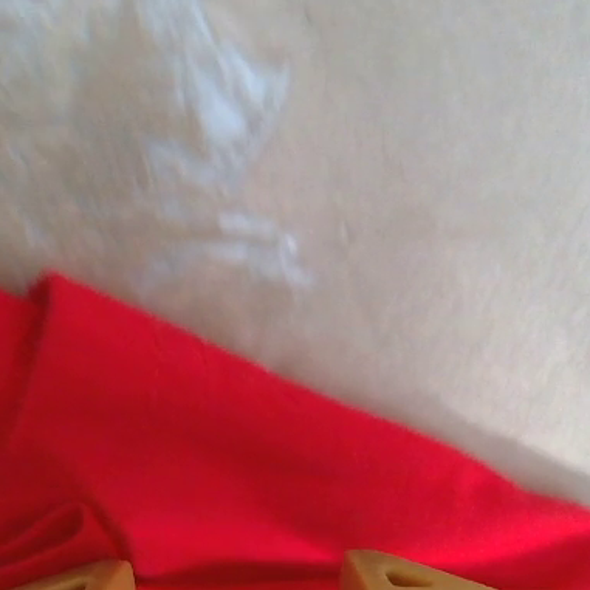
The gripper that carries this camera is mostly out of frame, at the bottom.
From the jaws, how far left or right is the red cloth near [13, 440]? Report lengths in mm. Leave out the unit. Use signs: + is right.
-30
In the gripper frame, how far must I translate up or down so I'm aligned with the red cloth? Report lengths in mm. Leave out the unit. Positive means up.
25
